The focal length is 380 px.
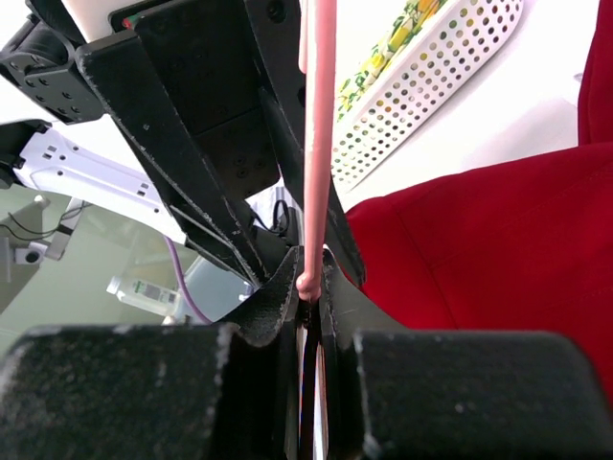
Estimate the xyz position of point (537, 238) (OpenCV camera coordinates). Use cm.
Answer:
(13.1, 0.3, 21.5)

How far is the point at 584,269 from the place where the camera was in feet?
0.642

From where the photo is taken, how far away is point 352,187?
442 millimetres

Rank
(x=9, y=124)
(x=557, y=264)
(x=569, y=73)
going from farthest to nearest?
(x=9, y=124), (x=569, y=73), (x=557, y=264)

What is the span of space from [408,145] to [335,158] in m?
0.079

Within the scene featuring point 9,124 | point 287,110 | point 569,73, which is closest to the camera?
point 287,110

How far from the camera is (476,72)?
362mm

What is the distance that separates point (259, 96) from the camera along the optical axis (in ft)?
0.533

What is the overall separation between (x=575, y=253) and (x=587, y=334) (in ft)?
0.140

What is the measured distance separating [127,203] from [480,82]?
412 mm

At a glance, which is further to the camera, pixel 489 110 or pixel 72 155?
pixel 72 155

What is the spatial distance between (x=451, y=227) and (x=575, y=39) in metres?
0.185

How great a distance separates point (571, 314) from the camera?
0.195 meters

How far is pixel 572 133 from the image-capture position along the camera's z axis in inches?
9.92

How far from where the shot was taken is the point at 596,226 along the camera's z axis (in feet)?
0.644

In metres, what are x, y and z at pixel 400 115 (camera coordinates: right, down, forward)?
(0.090, -0.117, 0.373)

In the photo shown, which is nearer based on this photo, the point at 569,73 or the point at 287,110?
the point at 287,110

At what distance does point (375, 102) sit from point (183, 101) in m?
0.247

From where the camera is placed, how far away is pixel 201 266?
727mm

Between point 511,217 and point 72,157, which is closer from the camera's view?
point 511,217

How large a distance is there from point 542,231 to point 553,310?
0.045 m

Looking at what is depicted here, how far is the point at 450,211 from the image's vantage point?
0.837 feet

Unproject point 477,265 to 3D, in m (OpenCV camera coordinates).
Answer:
(0.106, 0.021, 0.237)
